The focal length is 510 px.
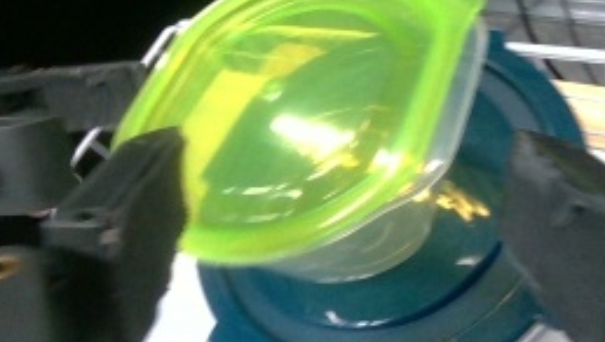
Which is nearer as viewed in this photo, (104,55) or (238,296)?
(238,296)

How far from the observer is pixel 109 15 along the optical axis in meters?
1.161

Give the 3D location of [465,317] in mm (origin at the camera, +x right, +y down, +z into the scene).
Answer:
(48, 43, 154)

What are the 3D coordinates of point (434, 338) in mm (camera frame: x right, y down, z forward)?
(39, 49, 155)

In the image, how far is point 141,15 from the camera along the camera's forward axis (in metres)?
1.222

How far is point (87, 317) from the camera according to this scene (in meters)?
0.073

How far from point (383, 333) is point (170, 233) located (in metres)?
0.095

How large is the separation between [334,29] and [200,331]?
403mm

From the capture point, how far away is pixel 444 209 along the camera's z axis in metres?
0.172

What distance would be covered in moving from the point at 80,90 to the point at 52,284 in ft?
0.444

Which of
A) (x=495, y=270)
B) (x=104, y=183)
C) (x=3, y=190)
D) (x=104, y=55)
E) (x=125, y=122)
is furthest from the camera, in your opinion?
(x=104, y=55)

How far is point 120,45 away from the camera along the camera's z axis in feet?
3.911

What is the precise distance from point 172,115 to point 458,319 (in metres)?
0.113

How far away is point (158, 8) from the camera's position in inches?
49.37

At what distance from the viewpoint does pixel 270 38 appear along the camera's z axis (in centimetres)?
17.5

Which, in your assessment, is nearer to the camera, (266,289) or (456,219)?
(456,219)

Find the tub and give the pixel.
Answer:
[313,94]

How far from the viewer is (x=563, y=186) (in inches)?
3.24
